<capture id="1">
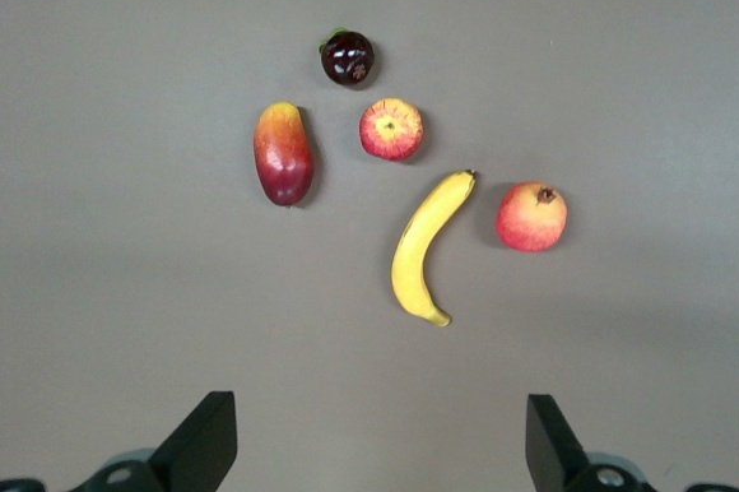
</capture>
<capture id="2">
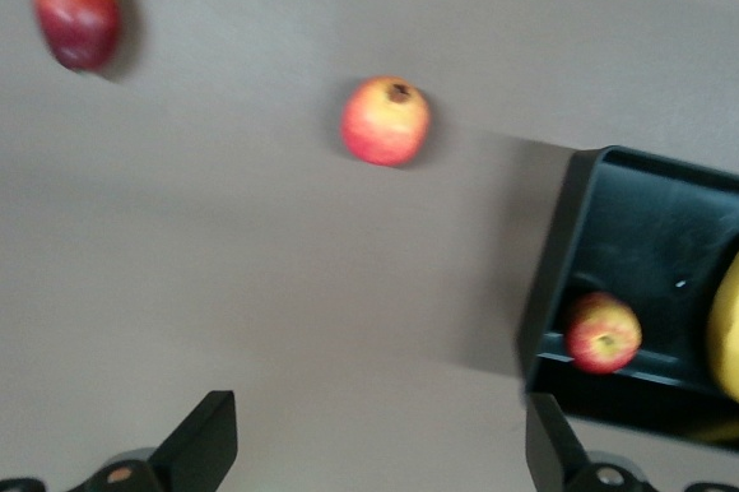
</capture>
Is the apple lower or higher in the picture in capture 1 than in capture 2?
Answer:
higher
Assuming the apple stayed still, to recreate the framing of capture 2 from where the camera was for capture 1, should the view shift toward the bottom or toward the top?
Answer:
toward the top
